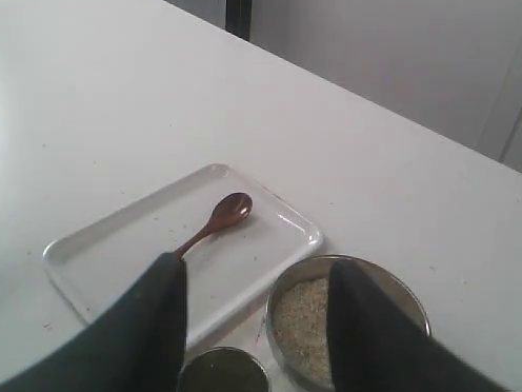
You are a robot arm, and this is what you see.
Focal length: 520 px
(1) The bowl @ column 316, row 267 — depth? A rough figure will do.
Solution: 20 in
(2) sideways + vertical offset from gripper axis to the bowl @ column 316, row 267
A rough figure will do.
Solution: right: 2 in, down: 8 in
